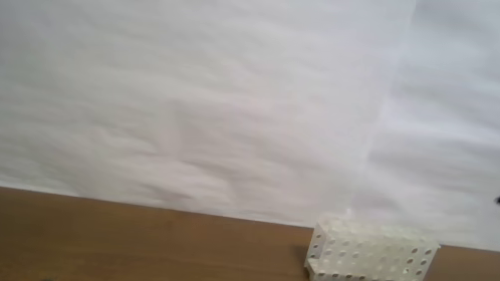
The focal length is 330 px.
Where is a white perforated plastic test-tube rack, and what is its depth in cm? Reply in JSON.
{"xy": [364, 255], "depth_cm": 49.6}
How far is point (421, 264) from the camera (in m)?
0.50
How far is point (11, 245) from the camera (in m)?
0.49
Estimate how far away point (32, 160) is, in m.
0.64
